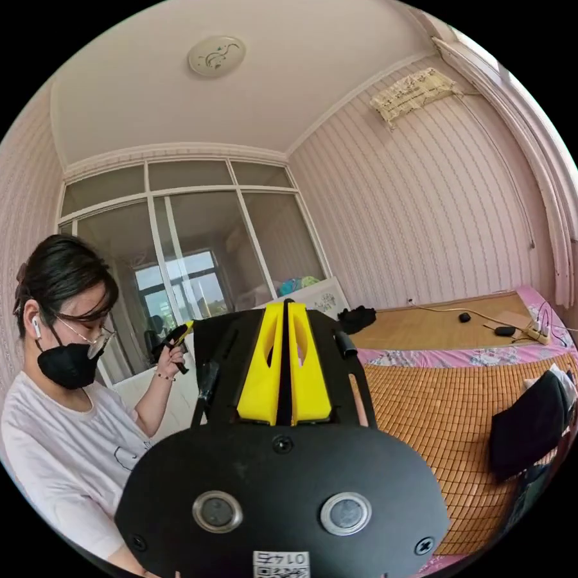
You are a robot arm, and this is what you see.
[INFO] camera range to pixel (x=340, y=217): 231.0 centimetres
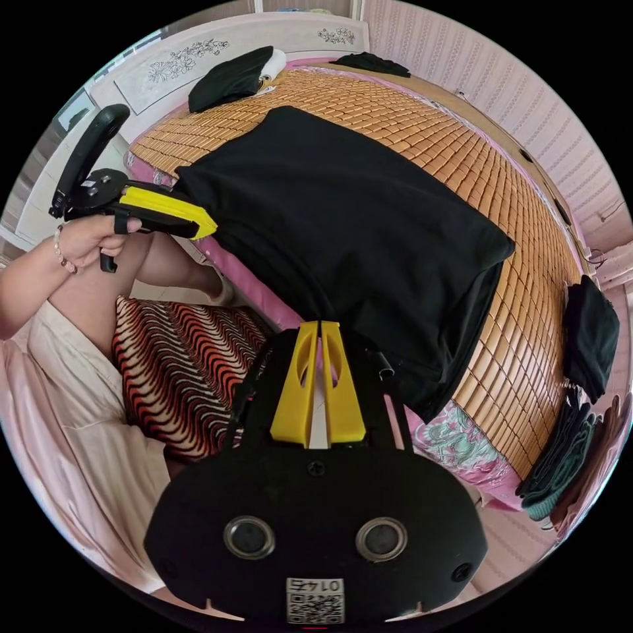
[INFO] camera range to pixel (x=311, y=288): 20.5 centimetres
